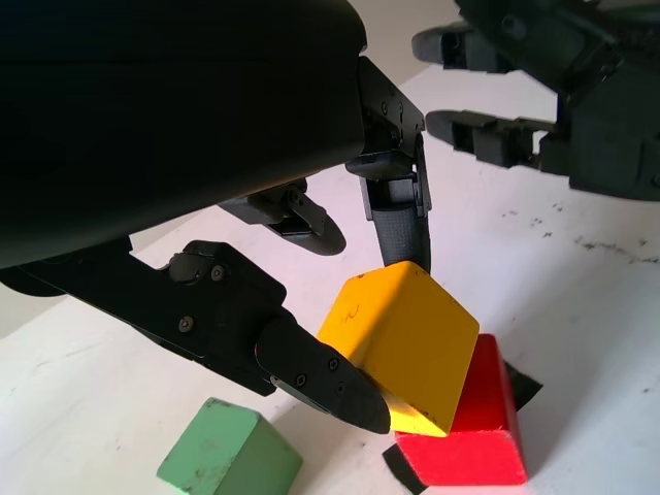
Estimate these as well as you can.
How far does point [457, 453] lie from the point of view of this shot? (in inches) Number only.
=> 6.2
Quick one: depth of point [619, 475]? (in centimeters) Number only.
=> 15.8
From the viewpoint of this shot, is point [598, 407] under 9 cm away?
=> Nope.
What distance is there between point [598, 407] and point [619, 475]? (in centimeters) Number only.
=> 2.8
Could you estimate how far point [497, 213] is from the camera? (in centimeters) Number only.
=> 30.1
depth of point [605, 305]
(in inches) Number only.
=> 8.4
